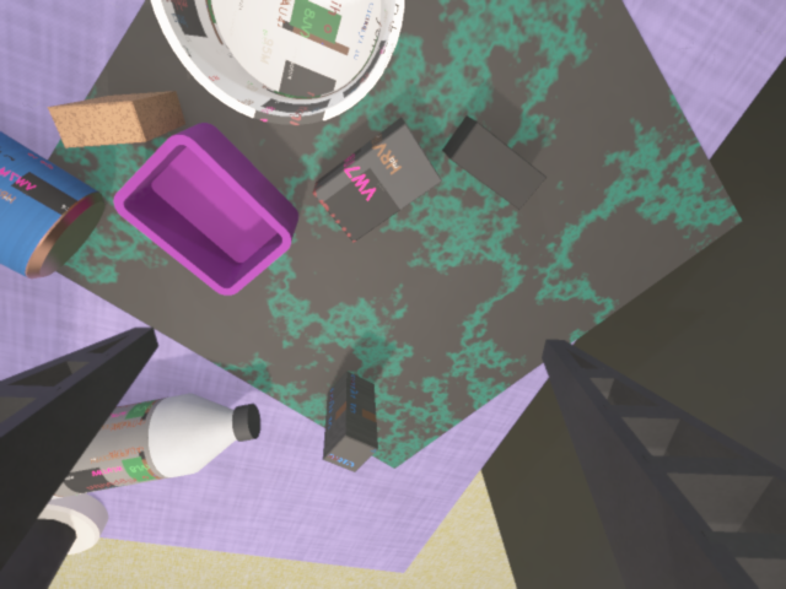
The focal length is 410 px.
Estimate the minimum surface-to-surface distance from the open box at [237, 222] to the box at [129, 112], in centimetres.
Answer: 0.4 centimeters
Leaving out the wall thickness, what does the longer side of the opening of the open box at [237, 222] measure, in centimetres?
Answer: 7.8 centimeters
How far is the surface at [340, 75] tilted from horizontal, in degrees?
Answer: 1 deg
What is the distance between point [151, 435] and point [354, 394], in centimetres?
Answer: 16.1 centimeters
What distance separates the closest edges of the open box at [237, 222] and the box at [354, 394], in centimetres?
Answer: 12.9 centimeters
